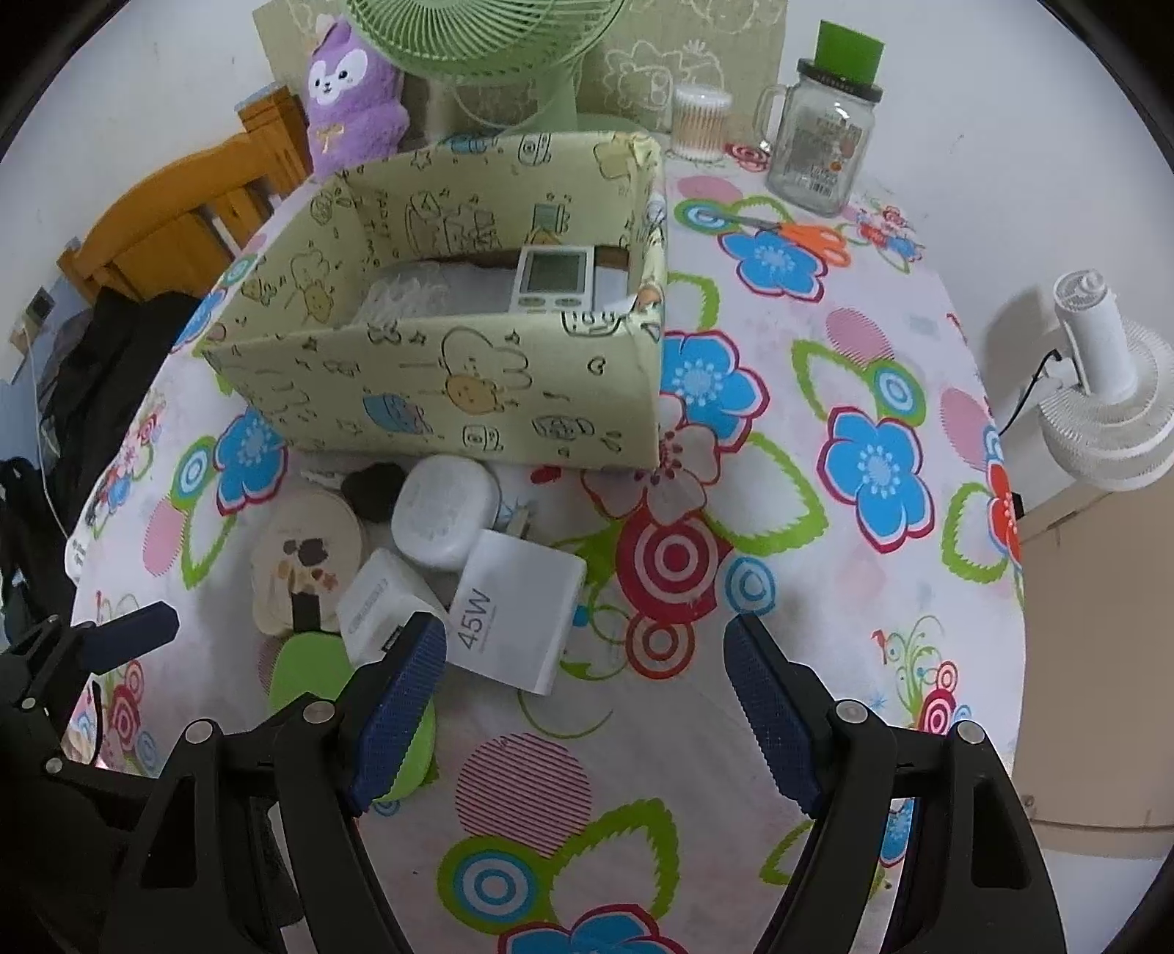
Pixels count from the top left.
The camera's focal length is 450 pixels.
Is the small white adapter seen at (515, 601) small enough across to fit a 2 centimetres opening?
No
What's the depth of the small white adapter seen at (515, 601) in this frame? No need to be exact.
Depth: 17 centimetres.
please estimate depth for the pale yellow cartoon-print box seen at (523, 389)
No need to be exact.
15 centimetres.
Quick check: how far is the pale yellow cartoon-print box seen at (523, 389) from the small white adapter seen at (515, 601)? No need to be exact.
~8 centimetres
